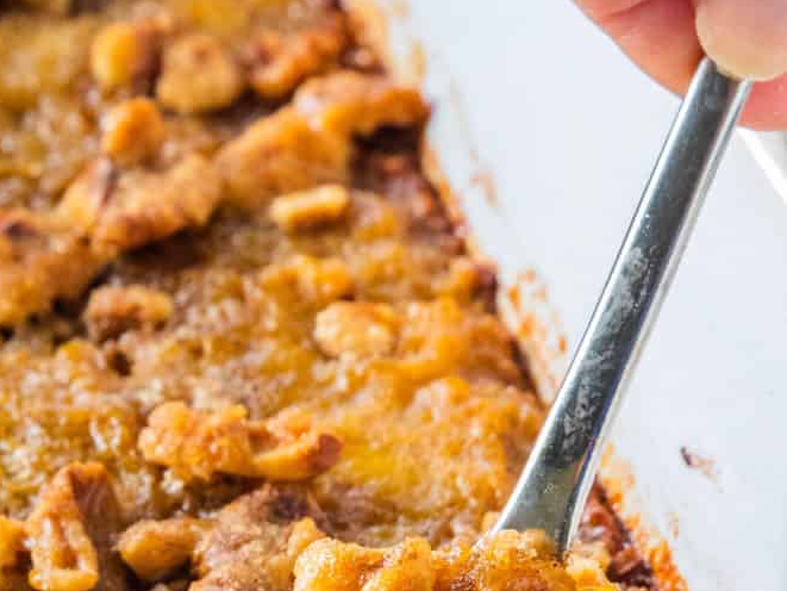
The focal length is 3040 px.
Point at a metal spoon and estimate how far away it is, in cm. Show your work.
Location: (625, 312)
Endpoints: (530, 530), (725, 76)
Span in pixels = √((725 − 530)² + (530 − 76)²) = 494 px
Physical span ≈ 7.1 cm
Distance from the camera = focal length × physical span / span in pixels = 3040 × 7.1 / 494 = 43.7 cm
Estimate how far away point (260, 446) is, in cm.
45.7
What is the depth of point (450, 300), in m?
0.492
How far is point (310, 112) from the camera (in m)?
0.518
